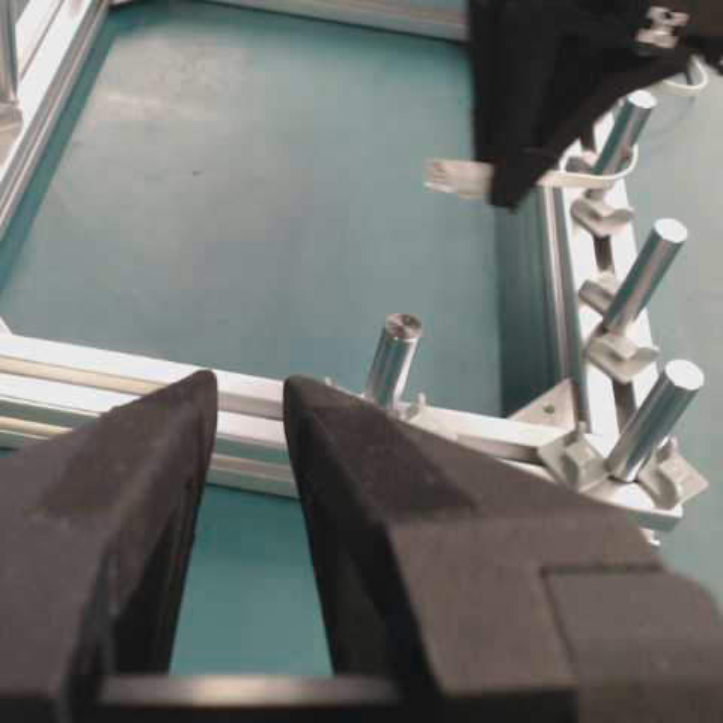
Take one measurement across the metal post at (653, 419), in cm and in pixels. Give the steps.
True size ≈ 1.2 cm
Endpoints: (638, 409), (671, 431)
Size in the image = √((671 - 638)² + (431 - 409)²) = 40 px
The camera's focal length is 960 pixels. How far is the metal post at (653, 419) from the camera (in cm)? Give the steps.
Distance from the camera = focal length × true size / size in the image = 960 × 1.2 / 40 = 28.8 cm
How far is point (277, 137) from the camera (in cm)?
49.5
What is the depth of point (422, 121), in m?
0.516
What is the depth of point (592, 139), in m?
0.470
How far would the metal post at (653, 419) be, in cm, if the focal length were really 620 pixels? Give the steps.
Distance from the camera = focal length × true size / size in the image = 620 × 1.2 / 40 = 18.6 cm
